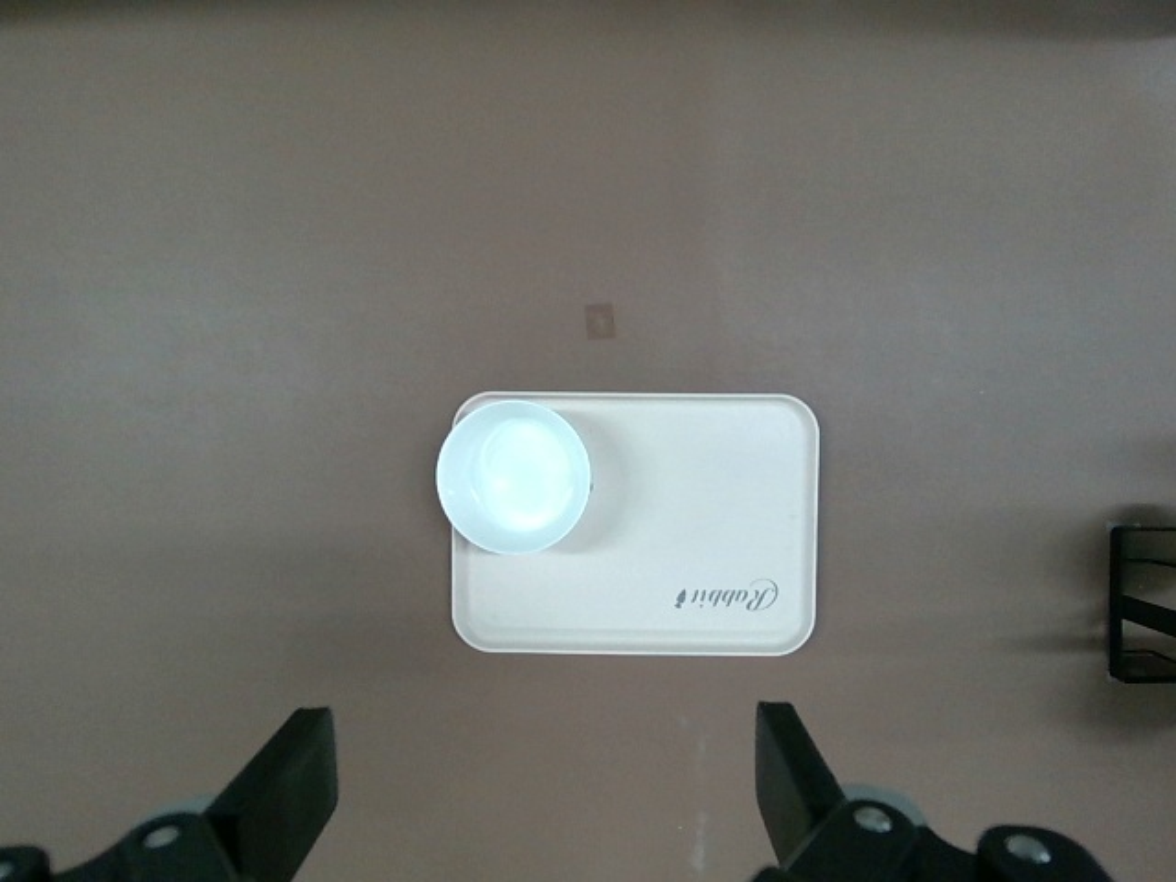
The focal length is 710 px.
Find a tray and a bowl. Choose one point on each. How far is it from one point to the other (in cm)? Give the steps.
Tray: at (688, 559), depth ~ 60.2 cm
Bowl: at (511, 463), depth ~ 58.5 cm
Difference across the image ~ 16.8 cm
Depth difference = 60.2 - 58.5 = 1.7 cm
Total distance = sqrt(difference across the image**2 + depth difference**2) = sqrt(16.8**2 + 1.7**2) = 16.9 cm
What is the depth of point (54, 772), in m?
0.619
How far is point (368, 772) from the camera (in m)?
0.614
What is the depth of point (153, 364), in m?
0.607
